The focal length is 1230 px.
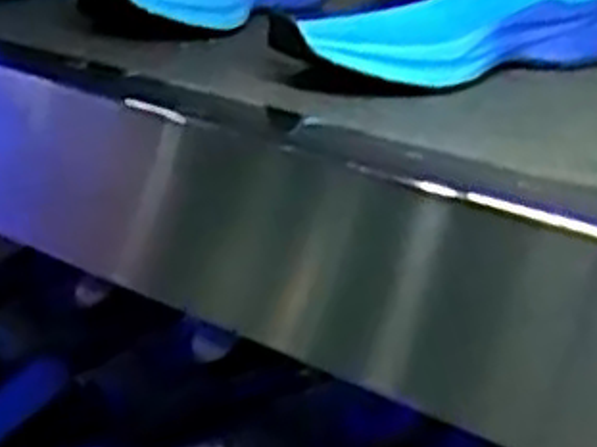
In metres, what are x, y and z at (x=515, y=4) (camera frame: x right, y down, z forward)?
(0.123, -0.125, 0.709)

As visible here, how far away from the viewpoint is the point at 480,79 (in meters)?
0.67

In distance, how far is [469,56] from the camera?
0.67 m

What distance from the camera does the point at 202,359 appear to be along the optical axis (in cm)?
135.1

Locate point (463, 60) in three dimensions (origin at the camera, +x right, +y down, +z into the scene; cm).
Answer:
(8.8, -8.8, 66.6)

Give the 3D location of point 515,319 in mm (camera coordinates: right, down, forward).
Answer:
(149, 66, 864)

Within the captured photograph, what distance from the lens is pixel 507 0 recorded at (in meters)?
0.71

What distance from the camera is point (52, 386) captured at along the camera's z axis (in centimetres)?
114.4

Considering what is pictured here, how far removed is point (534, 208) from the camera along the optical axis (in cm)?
45.6

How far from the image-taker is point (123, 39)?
2.492 feet

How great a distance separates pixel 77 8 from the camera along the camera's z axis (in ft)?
2.60

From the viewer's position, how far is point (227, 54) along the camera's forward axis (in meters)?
0.74
